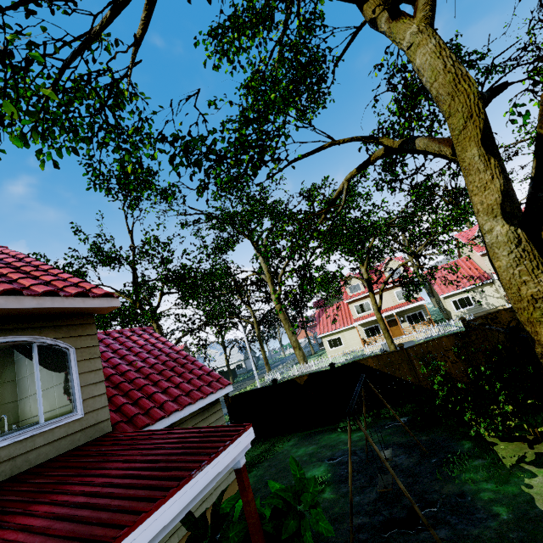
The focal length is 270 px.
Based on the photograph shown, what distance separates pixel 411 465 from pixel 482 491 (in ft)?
6.23

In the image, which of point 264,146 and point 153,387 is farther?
point 153,387

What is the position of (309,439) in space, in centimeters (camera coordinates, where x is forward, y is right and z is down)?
(1139, 158, 707)

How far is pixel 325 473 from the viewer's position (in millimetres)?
8469

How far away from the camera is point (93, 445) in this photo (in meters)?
4.82

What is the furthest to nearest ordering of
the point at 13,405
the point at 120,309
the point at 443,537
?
1. the point at 120,309
2. the point at 13,405
3. the point at 443,537

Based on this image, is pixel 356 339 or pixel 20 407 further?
pixel 356 339

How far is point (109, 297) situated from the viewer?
6070mm

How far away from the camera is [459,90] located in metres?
2.78

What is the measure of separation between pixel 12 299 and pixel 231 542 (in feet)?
16.6

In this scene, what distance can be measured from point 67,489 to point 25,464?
1.62m

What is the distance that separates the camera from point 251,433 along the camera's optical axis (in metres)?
4.20

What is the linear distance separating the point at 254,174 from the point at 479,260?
115ft

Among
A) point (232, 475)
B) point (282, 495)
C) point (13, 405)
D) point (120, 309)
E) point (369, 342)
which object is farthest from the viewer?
point (369, 342)

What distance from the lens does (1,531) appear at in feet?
8.74

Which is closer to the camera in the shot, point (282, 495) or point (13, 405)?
point (282, 495)

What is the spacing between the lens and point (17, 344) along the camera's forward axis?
15.5 feet

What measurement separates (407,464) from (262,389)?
755 centimetres

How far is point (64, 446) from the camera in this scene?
15.4 feet

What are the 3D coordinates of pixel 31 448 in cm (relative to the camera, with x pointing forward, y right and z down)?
(432, -382, 282)

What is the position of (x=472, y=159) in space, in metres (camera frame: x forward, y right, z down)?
(2.73, 2.02, -1.13)

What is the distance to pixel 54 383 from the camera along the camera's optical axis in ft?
20.3

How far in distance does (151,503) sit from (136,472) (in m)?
0.97
